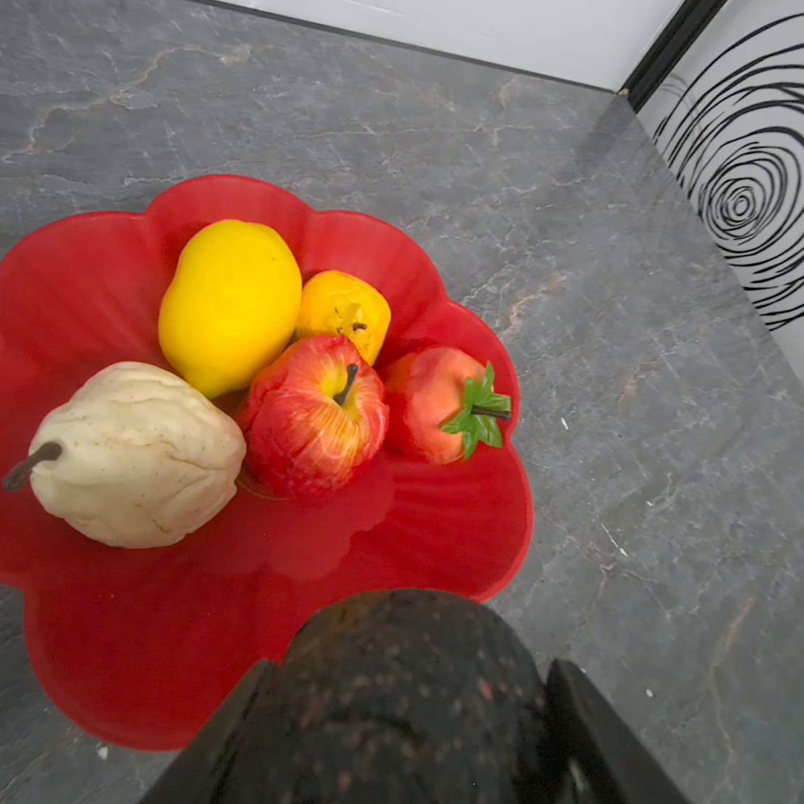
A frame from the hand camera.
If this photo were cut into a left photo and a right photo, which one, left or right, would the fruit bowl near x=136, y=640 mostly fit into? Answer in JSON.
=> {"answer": "left"}
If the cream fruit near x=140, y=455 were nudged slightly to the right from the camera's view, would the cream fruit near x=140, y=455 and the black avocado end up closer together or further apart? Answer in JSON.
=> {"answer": "closer together"}
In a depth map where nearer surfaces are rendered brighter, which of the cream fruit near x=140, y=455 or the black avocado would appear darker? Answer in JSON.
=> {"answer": "the cream fruit"}
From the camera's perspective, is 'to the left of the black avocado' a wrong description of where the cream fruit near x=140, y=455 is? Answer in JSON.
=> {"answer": "no"}
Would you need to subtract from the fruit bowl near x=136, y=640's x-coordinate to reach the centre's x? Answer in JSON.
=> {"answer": "no"}
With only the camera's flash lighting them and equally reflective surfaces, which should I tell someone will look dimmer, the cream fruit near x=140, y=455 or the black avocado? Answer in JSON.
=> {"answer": "the cream fruit"}
